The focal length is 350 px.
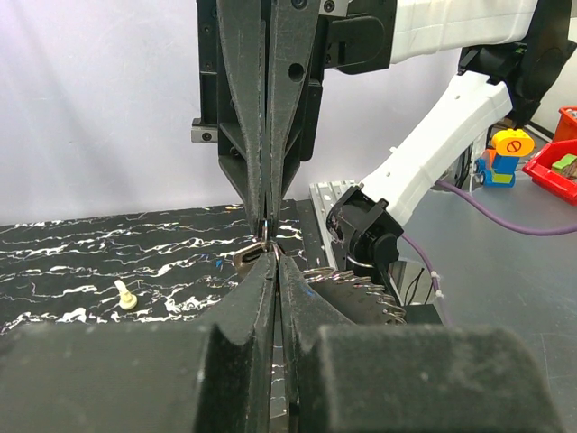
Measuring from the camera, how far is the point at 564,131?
205.2 centimetres

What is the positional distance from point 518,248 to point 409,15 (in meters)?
0.450

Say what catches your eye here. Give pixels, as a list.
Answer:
- small silver key [250, 257]

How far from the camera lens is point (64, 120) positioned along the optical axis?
0.625m

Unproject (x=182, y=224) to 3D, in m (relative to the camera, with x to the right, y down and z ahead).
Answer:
(-0.191, 0.009, 0.678)

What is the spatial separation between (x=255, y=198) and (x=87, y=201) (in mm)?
693

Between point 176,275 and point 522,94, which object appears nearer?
point 522,94

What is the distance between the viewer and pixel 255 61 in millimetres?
171

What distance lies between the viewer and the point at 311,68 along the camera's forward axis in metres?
0.204

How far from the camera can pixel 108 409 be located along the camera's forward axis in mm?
29

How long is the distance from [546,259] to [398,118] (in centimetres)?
35.0

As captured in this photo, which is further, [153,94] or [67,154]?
[67,154]

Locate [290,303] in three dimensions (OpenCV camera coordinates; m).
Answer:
(0.002, 0.022, 0.091)

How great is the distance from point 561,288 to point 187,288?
0.546 meters

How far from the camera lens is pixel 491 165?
0.707 meters

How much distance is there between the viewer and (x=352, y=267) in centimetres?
47.3

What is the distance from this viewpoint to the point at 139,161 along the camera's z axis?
26.92 inches

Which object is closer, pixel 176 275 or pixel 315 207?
pixel 176 275
